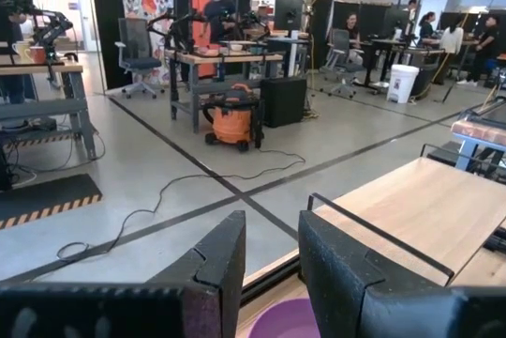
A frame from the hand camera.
The planar move that aligns the end effector with the purple plate at <287, 322> is 47 mm right and 311 mm down.
Along the tool axis, the purple plate at <287, 322> sits beyond the tool tip by 252 mm.
